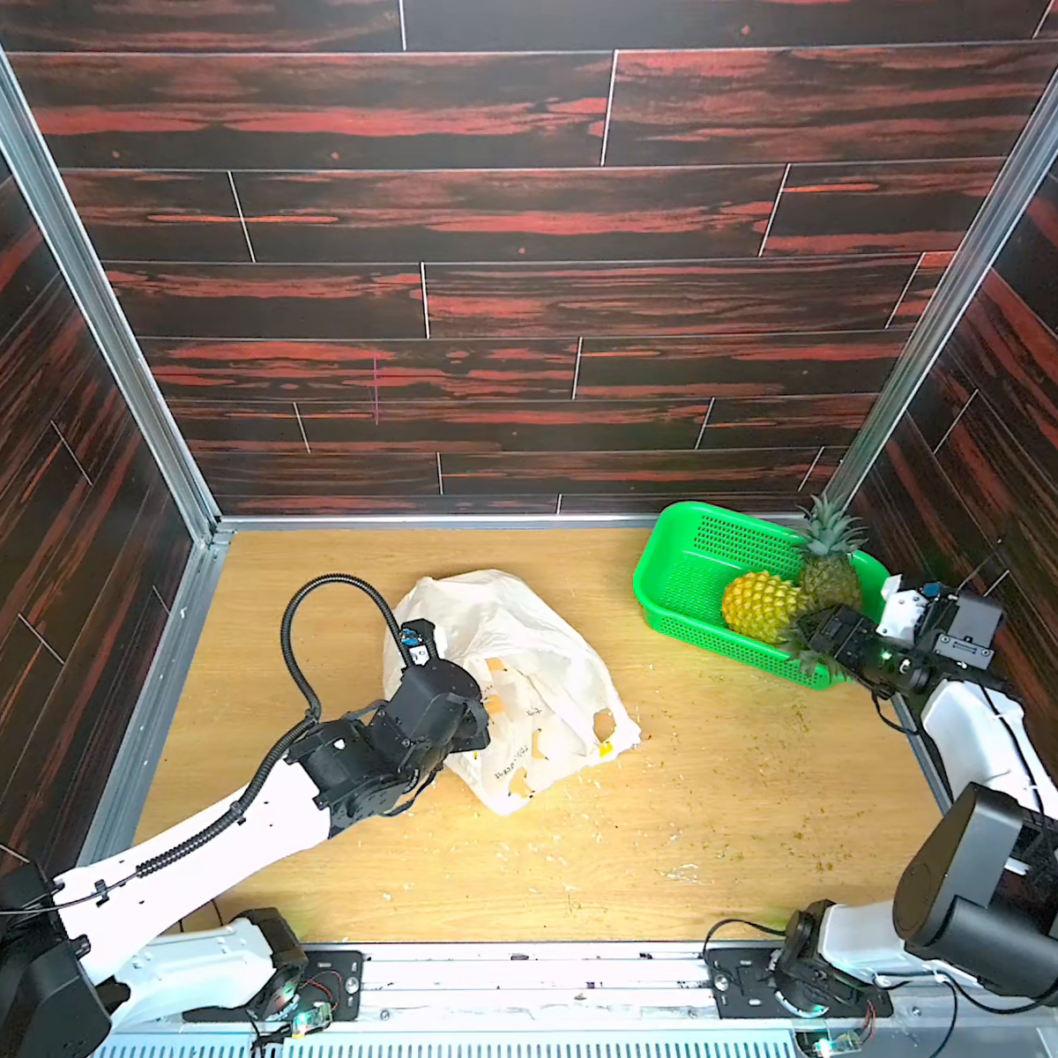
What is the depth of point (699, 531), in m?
1.143
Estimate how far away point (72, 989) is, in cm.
38.1
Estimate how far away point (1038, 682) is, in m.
0.777
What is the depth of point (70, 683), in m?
0.871
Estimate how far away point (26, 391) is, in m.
0.787
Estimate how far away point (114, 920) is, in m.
0.416
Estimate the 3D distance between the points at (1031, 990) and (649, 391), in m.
0.839
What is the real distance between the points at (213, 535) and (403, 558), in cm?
37.7
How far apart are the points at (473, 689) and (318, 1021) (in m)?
0.436
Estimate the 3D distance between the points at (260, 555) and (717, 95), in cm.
96.9
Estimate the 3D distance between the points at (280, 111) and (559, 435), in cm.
59.2
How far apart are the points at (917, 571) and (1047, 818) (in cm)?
64.4
